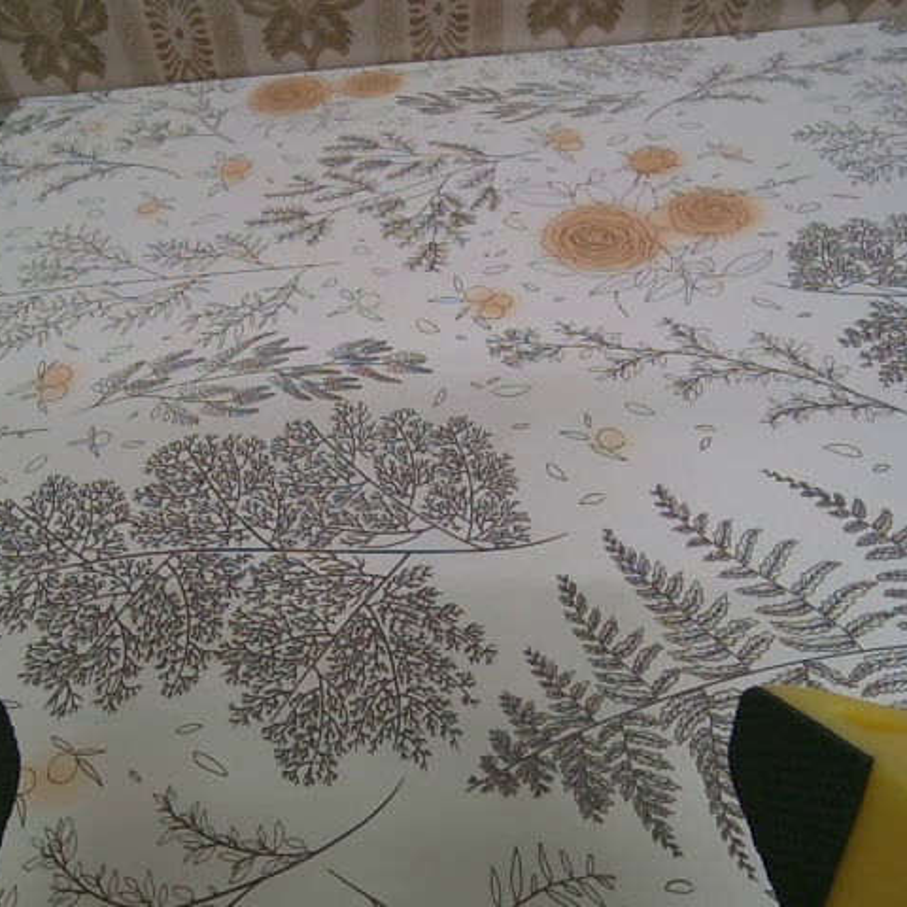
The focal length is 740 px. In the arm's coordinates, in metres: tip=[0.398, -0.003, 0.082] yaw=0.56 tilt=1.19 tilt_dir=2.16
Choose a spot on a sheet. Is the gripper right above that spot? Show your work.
Sheet: pixel (369, 448)
Where the gripper would land: (403, 856)
Error right in the image ≈ -0.004 m
Error up in the image ≈ 0.105 m
Image right, in the arm's axes = (cos(yaw), sin(yaw)) = (cos(0.56), sin(0.56)) = (0.847, 0.531)
Image up, in the arm's axes = (-sin(yaw), cos(yaw)) = (-0.531, 0.847)
Move = error right × image right + error up × image up = -0.004 × (0.847, 0.531) + 0.105 × (-0.531, 0.847) = (-0.059, 0.087) m
New position = tip + move = (0.398, -0.003) + (-0.059, 0.087) = (0.339, 0.084) m
Length of the move = √((-0.059)² + 0.087²) = 0.105 m
Lined up (within 0.02 m)? 0.105 ≥ 0.02, so no
